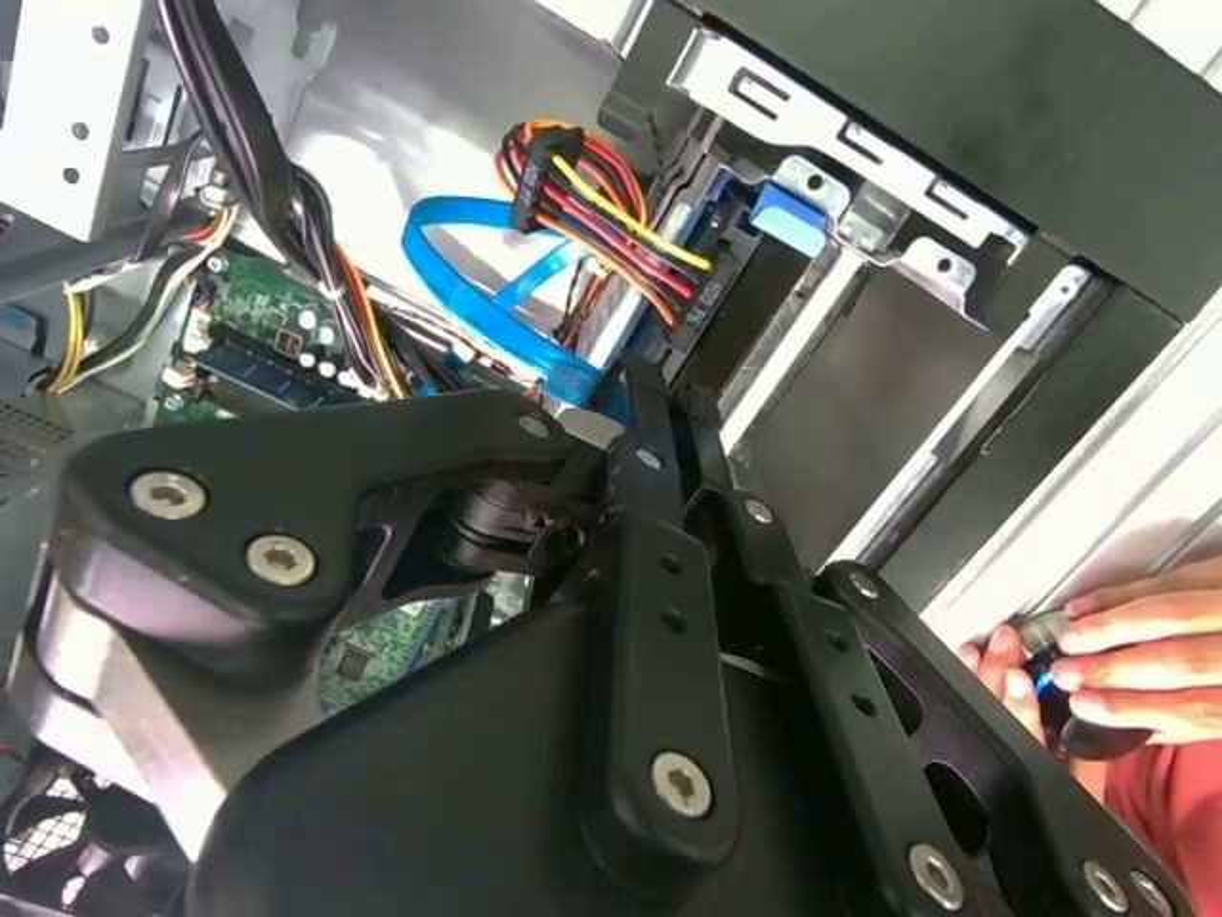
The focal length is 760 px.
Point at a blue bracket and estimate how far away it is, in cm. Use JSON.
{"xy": [787, 211], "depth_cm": 16.3}
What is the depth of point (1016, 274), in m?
0.162
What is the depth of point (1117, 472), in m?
0.372
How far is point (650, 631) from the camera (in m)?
0.078
